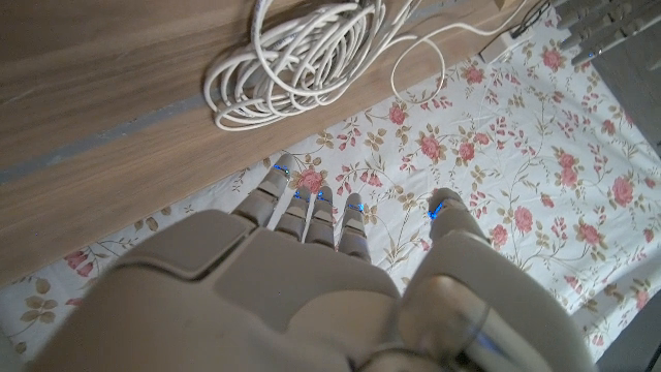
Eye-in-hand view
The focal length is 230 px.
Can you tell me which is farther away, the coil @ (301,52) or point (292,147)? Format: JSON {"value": "point (292,147)"}
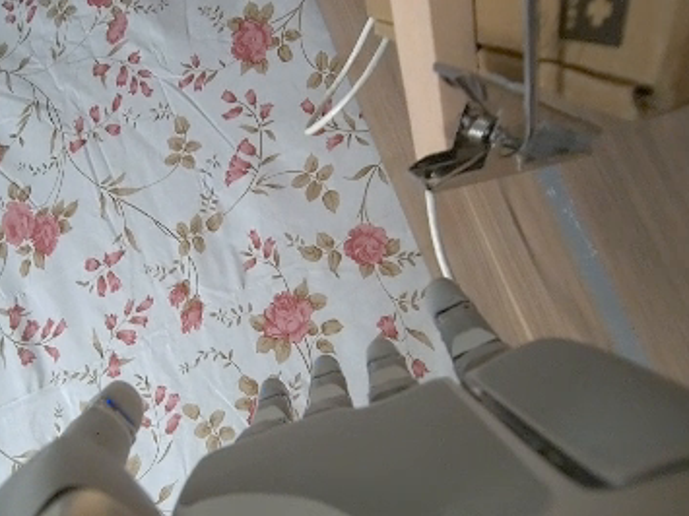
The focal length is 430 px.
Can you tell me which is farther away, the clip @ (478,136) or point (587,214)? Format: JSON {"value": "point (587,214)"}
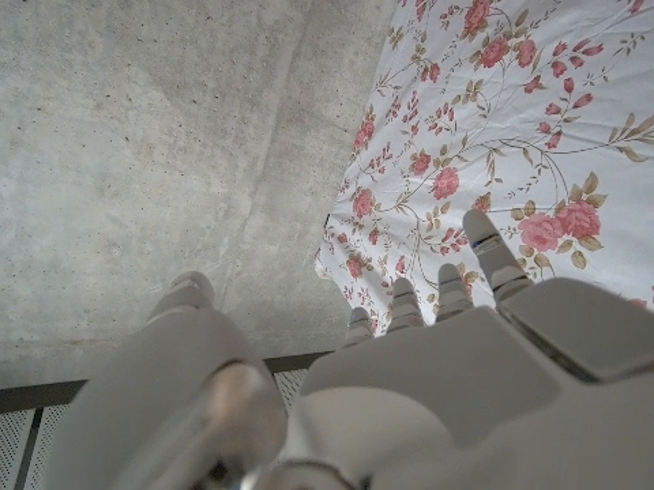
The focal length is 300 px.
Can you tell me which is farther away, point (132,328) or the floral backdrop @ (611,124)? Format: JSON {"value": "point (132,328)"}
